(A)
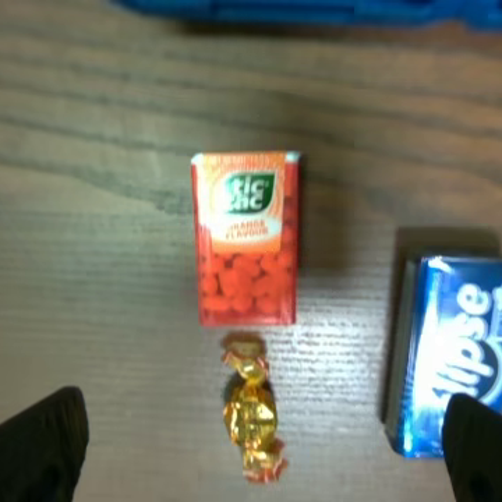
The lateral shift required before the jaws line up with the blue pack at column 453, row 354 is 7 centimeters right.
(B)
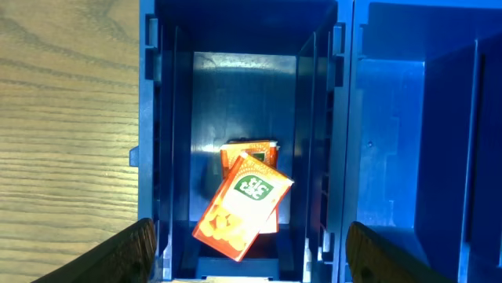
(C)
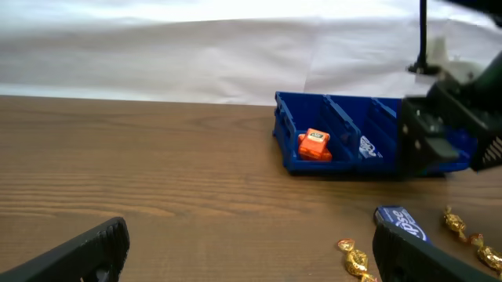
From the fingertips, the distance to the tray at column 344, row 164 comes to 32 centimeters.
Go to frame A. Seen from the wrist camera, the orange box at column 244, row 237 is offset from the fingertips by 1 centimeter left.
